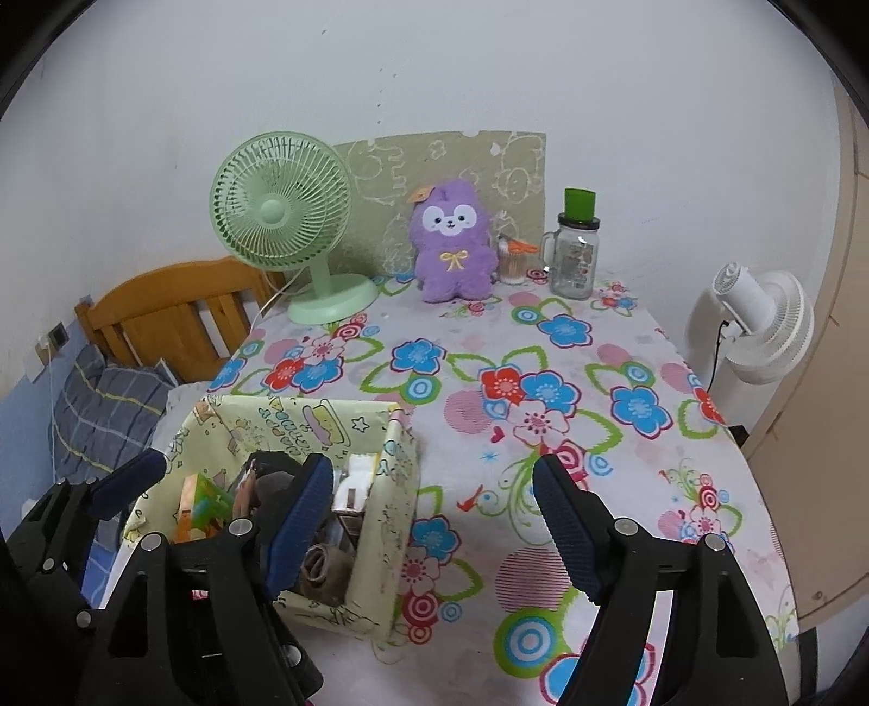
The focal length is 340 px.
The width of the purple plush toy is one hundred thirty-eight millimetres.
In the depth comparison of the green desk fan and the rolled grey sock, the closer one is the rolled grey sock.
The camera is separated from the green lid by four hundred forty-four millimetres.
